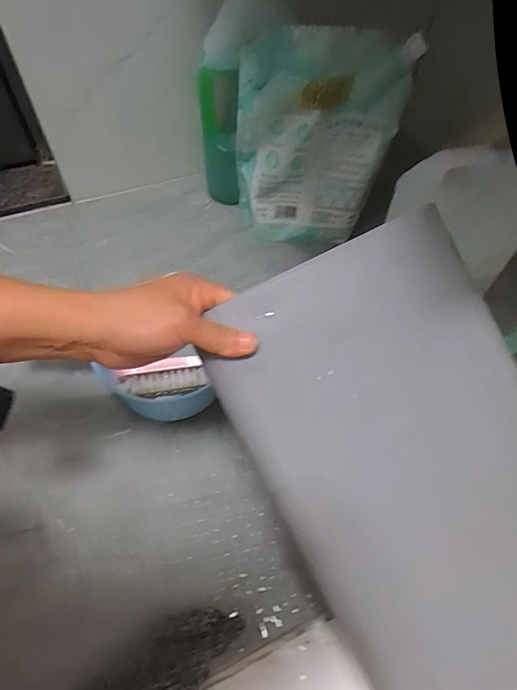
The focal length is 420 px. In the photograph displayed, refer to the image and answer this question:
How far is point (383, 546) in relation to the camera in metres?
0.307

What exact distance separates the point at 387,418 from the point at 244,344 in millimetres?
119

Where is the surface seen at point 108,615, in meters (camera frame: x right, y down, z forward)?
(-0.143, 0.259, 0.402)

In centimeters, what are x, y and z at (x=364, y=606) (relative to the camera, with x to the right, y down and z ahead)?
(7.5, 18.4, 29.7)

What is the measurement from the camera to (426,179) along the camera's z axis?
44.8 cm

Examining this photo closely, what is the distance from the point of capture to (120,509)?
460 mm

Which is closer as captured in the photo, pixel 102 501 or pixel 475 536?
pixel 475 536

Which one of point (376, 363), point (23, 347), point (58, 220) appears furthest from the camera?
point (58, 220)

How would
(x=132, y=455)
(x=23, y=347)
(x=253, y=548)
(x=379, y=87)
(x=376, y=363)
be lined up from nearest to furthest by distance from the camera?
(x=23, y=347)
(x=376, y=363)
(x=253, y=548)
(x=132, y=455)
(x=379, y=87)

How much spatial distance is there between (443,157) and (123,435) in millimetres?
465

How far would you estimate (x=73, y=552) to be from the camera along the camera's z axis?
43.6cm

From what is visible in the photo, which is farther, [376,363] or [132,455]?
[132,455]

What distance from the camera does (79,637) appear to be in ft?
1.297

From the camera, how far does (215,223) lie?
2.329 ft

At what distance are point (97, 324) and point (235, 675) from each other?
0.345 metres

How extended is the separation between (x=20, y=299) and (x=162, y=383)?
257 mm

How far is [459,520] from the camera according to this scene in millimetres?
306

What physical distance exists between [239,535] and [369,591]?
176mm

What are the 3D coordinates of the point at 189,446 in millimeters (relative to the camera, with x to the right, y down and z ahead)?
(-81, 119, 495)

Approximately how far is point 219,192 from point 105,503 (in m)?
0.513

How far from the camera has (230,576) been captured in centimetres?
42.1

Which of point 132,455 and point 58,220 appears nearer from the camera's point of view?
point 132,455

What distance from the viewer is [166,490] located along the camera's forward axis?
1.538 ft
